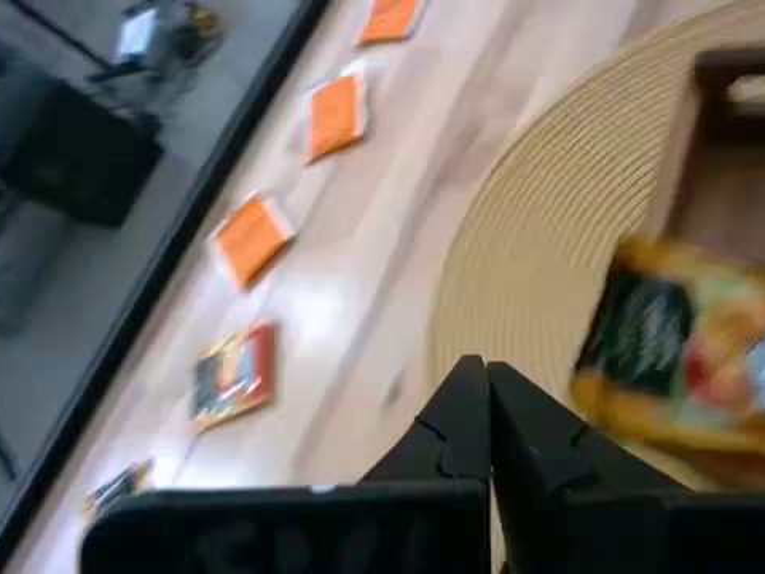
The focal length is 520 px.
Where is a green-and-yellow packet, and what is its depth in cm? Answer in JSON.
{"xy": [708, 354], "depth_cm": 17.6}
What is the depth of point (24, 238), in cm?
288.0
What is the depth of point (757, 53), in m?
0.197
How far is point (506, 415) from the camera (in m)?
0.082
